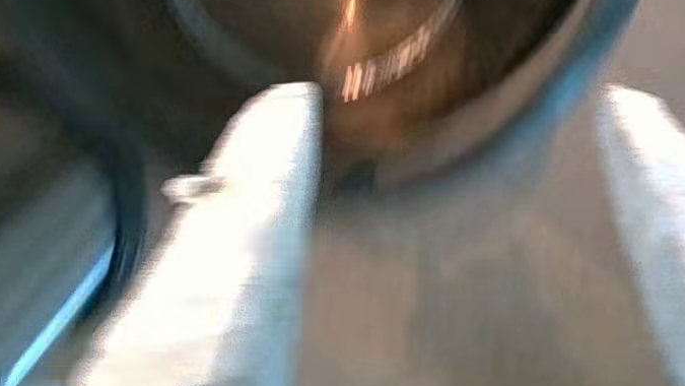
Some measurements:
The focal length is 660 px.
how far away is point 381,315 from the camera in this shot Approximately 577 millimeters.
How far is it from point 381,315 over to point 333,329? Approximately 43 millimeters.
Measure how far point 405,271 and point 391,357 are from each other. Approximately 83 millimeters.
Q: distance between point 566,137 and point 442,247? Approximately 140 millimeters.
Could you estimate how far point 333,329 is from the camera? Approximately 577 millimeters.
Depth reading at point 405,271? Approximately 566 millimeters.
